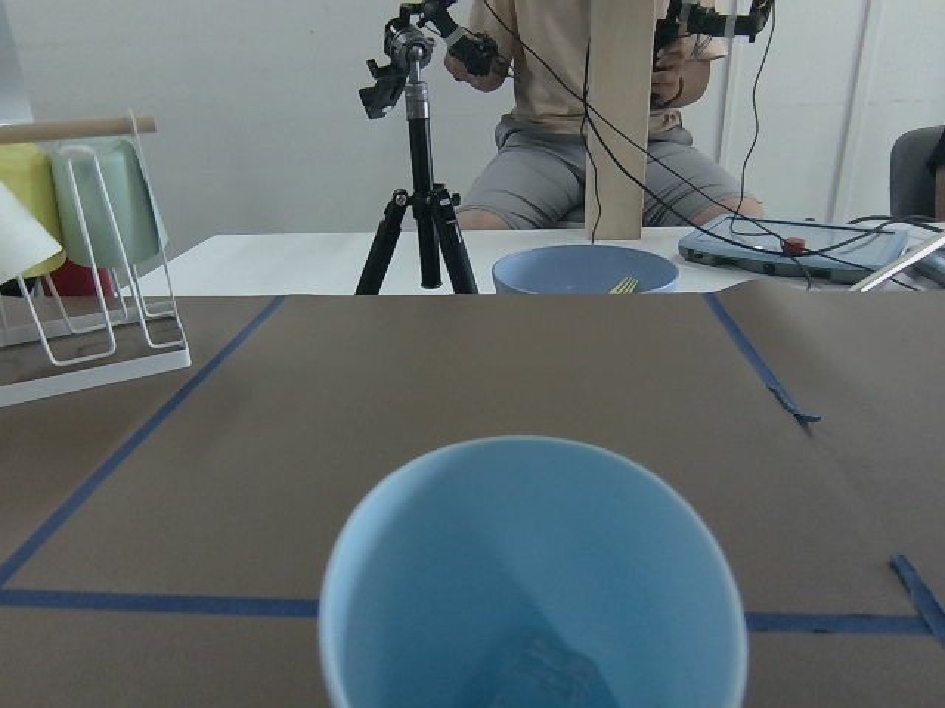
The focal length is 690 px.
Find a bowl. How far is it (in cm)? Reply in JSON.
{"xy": [582, 266], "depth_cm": 80.8}
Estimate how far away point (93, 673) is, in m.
0.26
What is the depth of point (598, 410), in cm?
43.4
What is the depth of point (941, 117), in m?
2.29
